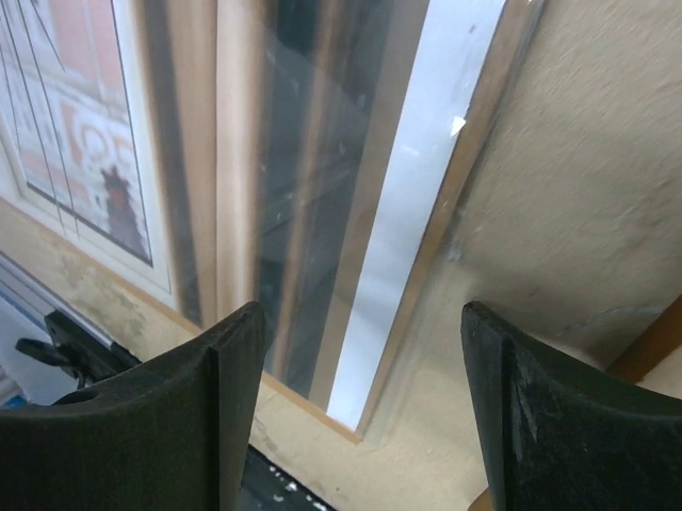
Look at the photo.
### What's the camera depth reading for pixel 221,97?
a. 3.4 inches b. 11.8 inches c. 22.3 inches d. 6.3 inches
d

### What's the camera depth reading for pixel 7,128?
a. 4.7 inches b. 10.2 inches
b

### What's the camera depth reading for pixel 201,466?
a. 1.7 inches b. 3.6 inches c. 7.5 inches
b

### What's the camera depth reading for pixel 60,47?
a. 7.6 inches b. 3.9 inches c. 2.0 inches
a

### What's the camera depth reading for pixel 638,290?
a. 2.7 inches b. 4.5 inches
b

